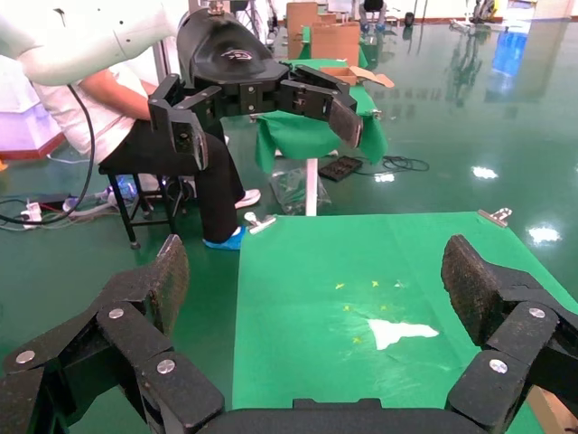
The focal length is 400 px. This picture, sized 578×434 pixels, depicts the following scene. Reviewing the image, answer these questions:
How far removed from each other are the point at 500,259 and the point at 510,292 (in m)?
0.733

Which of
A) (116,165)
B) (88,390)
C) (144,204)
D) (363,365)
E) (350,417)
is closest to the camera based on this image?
(350,417)

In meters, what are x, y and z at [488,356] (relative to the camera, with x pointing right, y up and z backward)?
(0.041, -0.029, -0.081)

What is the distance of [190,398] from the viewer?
0.238 ft

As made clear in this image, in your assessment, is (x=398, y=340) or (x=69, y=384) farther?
(x=398, y=340)

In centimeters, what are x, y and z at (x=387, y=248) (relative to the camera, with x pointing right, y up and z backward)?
(19.7, -6.2, -78.6)

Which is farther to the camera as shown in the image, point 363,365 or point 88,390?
point 363,365

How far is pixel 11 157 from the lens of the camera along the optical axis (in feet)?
8.644

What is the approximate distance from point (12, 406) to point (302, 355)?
536 millimetres

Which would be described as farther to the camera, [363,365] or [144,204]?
[144,204]

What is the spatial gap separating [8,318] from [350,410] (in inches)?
70.56

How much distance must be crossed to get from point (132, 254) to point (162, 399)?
72.30 inches

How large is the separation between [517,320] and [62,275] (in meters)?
1.880

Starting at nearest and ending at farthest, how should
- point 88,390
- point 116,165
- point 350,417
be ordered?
point 350,417 → point 88,390 → point 116,165

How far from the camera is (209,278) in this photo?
1626mm

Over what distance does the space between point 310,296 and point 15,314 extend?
1.364m

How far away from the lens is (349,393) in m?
0.524

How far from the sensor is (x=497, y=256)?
0.759 m

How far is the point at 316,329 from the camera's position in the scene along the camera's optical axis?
24.30 inches

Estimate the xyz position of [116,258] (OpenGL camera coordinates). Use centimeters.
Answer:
(-77.3, -18.4, -175.0)

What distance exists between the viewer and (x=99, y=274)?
1.660 meters

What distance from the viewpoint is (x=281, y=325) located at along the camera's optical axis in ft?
2.052

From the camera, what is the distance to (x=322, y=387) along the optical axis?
53.3 cm
